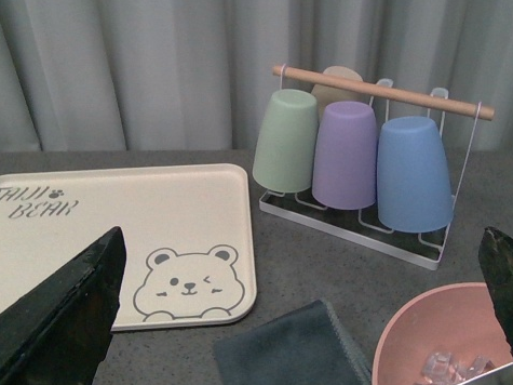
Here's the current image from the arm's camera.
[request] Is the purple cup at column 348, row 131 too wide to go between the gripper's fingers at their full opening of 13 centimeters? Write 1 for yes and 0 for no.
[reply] 0
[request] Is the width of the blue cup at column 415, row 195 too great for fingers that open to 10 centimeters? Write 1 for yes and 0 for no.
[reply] 0
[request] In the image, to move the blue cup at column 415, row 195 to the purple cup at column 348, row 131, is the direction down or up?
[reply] up
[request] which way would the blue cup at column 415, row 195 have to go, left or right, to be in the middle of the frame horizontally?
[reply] left
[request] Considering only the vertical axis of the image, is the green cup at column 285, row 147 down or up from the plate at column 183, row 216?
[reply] up
